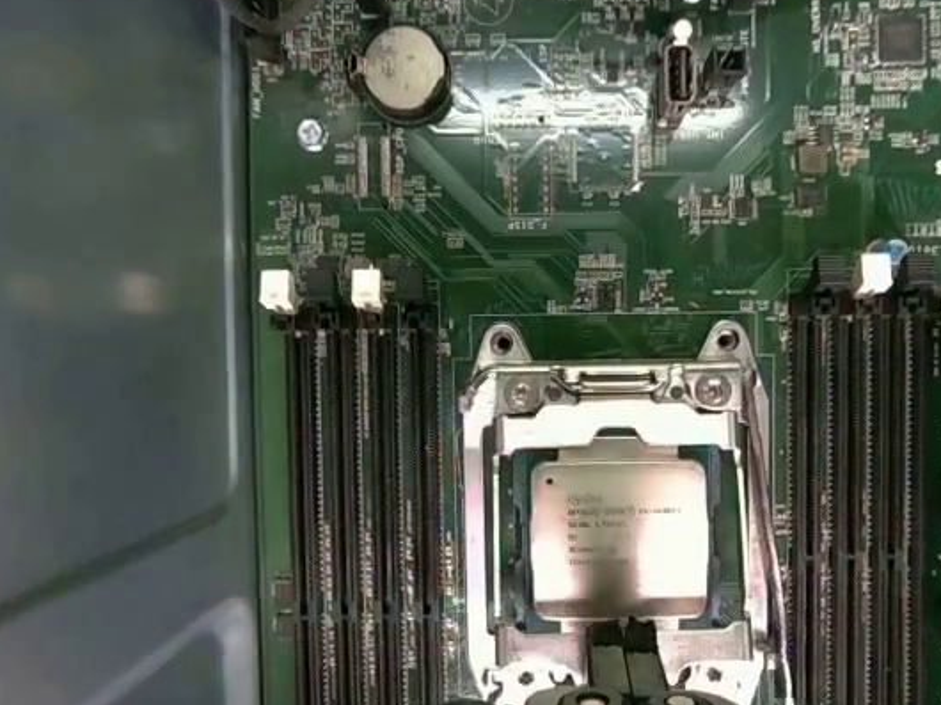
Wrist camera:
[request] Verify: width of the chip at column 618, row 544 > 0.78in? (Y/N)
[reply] Y
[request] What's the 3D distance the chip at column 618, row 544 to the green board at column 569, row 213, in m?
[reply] approx. 0.081m
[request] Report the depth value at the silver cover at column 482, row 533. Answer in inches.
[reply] approx. 6.8in
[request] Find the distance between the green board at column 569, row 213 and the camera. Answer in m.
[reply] approx. 0.173m
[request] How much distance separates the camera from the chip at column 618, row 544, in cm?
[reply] approx. 16.7cm
